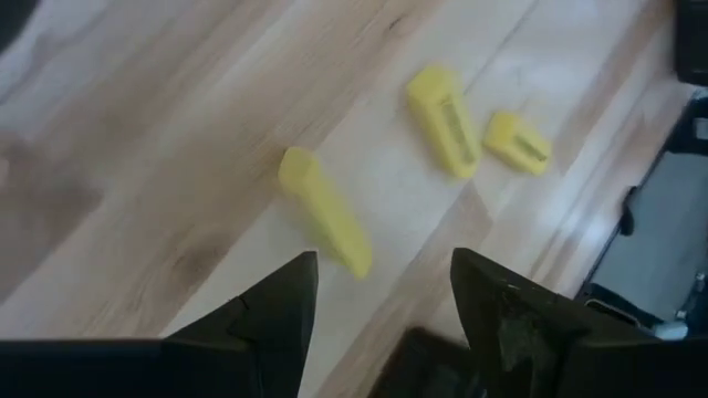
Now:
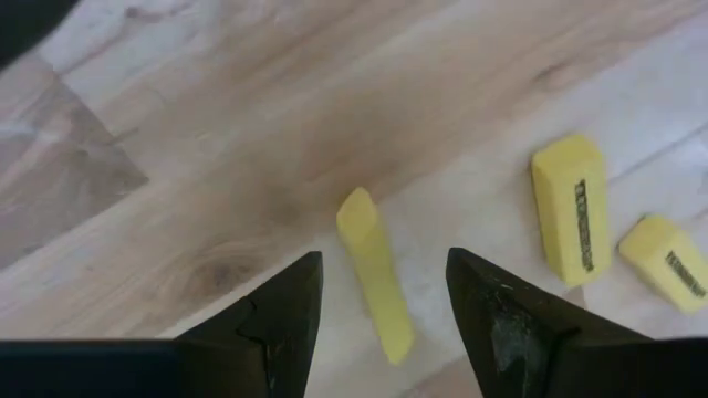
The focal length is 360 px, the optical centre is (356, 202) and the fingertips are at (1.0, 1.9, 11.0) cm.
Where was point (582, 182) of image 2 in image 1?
[445, 98]
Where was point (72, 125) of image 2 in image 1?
[9, 163]
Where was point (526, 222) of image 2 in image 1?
[416, 139]
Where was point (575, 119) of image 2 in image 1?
[425, 53]
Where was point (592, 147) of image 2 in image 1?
[444, 70]
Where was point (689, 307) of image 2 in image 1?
[539, 170]
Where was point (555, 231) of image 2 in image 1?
[439, 140]
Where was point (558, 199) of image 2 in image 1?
[432, 116]
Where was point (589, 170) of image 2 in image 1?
[447, 88]
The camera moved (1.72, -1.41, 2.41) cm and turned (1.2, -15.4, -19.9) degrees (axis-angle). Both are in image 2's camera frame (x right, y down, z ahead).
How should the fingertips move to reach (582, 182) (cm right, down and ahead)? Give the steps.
Match in image 1: (445, 98)
Lens distortion: small
Without the rotation = (445, 98) rotated by (-1.2, 15.4, 19.9) degrees = (590, 152)
Parallax in y = 152 - 182 = -30 px
Pixels from centre = 152 - 202 = -50 px
Depth = (focal length · move down - pixels from centre · move ahead) / parallax = (360 · (-1.41) - (-50) · 2.41) / (-30) = (-507.6 - (-120.5)) / (-30) = -387.1 / (-30) = 12.9 cm
Right of the camera = (x - centre x) · depth / focal length = (582 - 356) · 12.9 / 360 = 8.1 cm
Down from the camera = (y - centre y) · depth / focal length = (182 - 202) · 12.9 / 360 = -0.7 cm
Offset = (right, down, depth) - fingertips = (8.1, -0.7, 12.9) - (1.0, 1.9, 11.0) = (7.1, -2.6, 1.9) cm
Would the fingertips close on that exact spot? no
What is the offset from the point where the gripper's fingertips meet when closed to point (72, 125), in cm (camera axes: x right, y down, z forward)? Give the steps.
Match in image 1: (9, 163)
Lens distortion: small
Without the rotation = (9, 163) rotated by (-1.2, 15.4, 19.9) degrees = (185, 96)
Parallax in x = 185 - 72 = 113 px
Pixels from centre = 185 - 356 = -171 px
Depth = (focal length · move right - pixels from centre · move ahead) / parallax = (360 · 1.72 - (-171) · 2.41) / 113 = (619.2 - (-412.11)) / 113 = 1031.31 / 113 = 9.1 cm
Right of the camera = (x - centre x) · depth / focal length = (72 - 356) · 9.1 / 360 = -7.2 cm
Down from the camera = (y - centre y) · depth / focal length = (125 - 202) · 9.1 / 360 = -1.9 cm
Offset = (right, down, depth) - fingertips = (-7.2, -1.9, 9.1) - (1.0, 1.9, 11.0) = (-8.2, -3.8, -1.9) cm
Would the fingertips close on that exact spot? no
